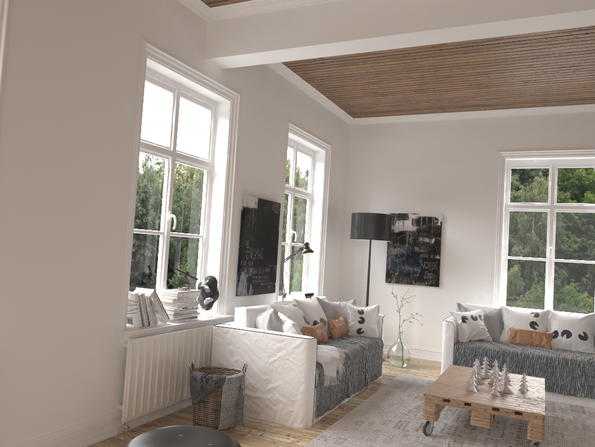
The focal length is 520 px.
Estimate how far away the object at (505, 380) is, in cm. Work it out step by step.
Edge pixels: (505, 367), (510, 394)
Real size ≈ 20.5 cm
Apparent size = √((510 - 505)² + (394 - 367)²) = 27 px
Depth = focal length × real size / apparent size = 520 × 20.5 / 27 = 394.8 cm
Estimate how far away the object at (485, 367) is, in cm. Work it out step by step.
Edge pixels: (484, 357), (486, 378)
Real size ≈ 17.8 cm
Apparent size = √((486 - 484)² + (378 - 357)²) = 21 px
Depth = focal length × real size / apparent size = 520 × 17.8 / 21 = 440.8 cm
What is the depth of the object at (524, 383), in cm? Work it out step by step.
Edge pixels: (524, 371), (519, 391)
Real size ≈ 14.9 cm
Apparent size = √((524 - 519)² + (391 - 371)²) = 21 px
Depth = focal length × real size / apparent size = 520 × 14.9 / 21 = 369.0 cm
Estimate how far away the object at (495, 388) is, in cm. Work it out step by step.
Edge pixels: (498, 378), (492, 395)
Real size ≈ 12.8 cm
Apparent size = √((498 - 492)² + (395 - 378)²) = 18 px
Depth = focal length × real size / apparent size = 520 × 12.8 / 18 = 369.8 cm
